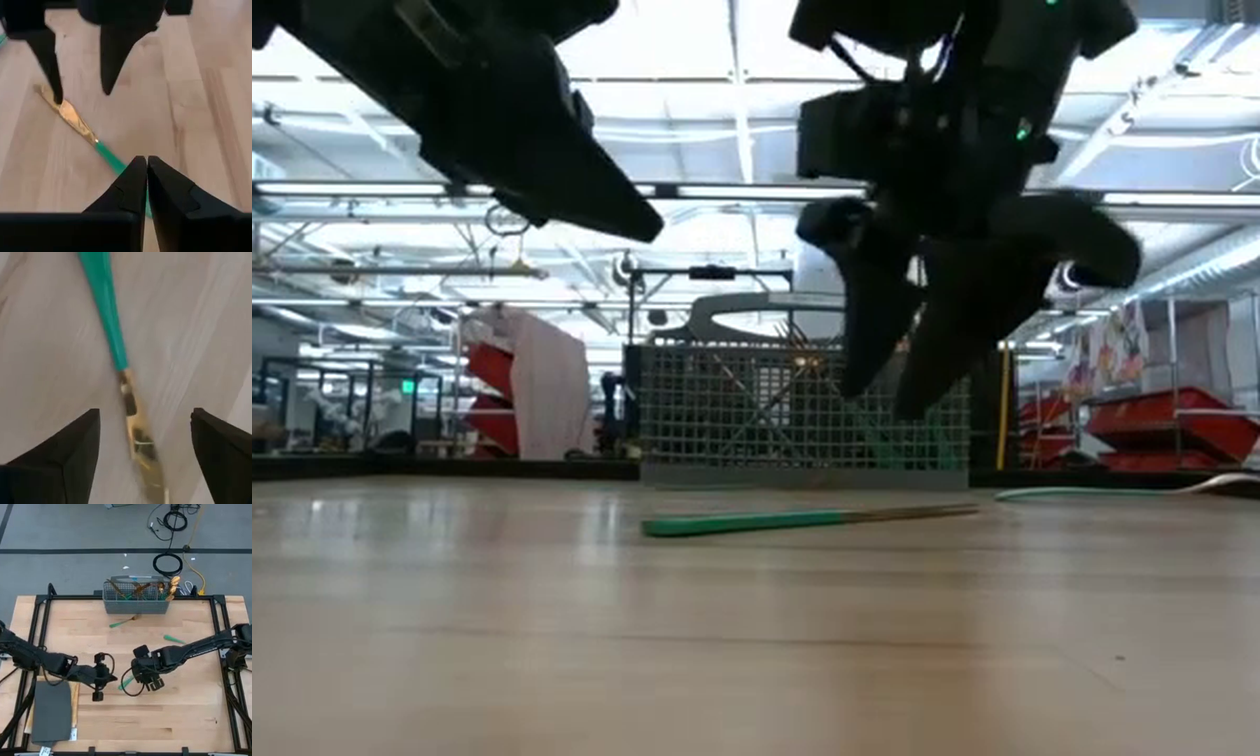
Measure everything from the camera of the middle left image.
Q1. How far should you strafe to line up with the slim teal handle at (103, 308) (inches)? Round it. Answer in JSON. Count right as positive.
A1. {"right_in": -1}

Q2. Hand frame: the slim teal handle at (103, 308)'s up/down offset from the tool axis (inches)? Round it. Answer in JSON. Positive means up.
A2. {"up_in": 2}

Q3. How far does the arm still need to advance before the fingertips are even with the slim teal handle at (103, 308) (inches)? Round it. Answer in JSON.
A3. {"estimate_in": 2}

